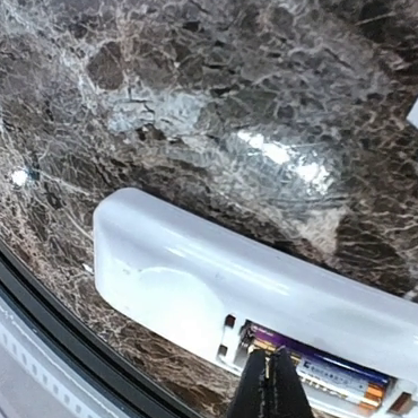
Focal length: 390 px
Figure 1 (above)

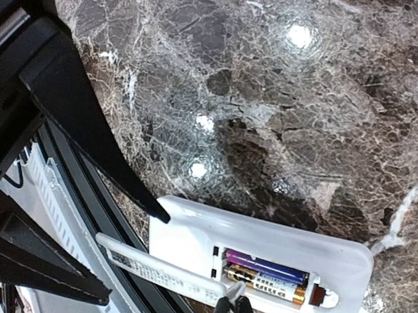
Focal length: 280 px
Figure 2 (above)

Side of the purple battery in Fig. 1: right.
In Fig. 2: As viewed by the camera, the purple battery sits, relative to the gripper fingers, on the right.
